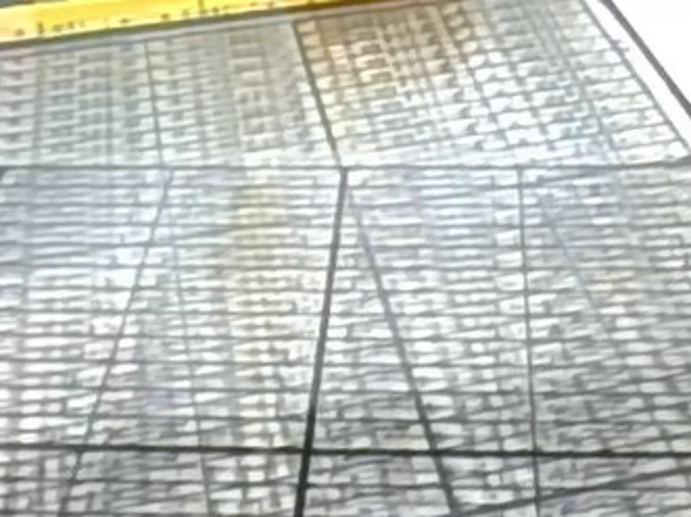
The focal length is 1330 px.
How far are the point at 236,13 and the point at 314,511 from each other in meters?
0.282

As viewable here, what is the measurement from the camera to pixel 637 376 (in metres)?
0.379

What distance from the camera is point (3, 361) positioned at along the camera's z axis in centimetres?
39.8

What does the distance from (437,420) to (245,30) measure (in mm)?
240

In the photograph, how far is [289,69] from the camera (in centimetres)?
52.5

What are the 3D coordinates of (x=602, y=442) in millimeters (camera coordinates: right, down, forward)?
(69, 50, 359)

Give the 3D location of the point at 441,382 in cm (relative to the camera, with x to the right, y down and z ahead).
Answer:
(2.8, 3.5, 38.2)

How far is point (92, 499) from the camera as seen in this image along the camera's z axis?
0.354 m

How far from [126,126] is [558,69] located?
0.555 ft

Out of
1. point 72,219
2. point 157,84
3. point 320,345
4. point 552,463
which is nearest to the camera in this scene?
point 552,463

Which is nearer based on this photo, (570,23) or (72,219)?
(72,219)

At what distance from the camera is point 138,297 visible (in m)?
0.421

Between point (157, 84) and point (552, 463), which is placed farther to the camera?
point (157, 84)

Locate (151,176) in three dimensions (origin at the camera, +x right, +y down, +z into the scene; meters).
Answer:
(-0.069, -0.029, 0.475)

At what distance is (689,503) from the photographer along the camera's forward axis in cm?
34.0

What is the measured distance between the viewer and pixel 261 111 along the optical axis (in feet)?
1.660

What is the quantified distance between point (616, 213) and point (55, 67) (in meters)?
0.237

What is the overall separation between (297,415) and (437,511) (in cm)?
5.2

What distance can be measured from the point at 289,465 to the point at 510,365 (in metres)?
0.072

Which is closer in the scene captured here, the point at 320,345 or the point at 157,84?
the point at 320,345

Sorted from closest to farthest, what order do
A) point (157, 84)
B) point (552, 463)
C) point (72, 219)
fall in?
1. point (552, 463)
2. point (72, 219)
3. point (157, 84)

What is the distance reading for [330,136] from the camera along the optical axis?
48.8 centimetres

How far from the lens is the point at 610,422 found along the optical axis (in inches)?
14.38
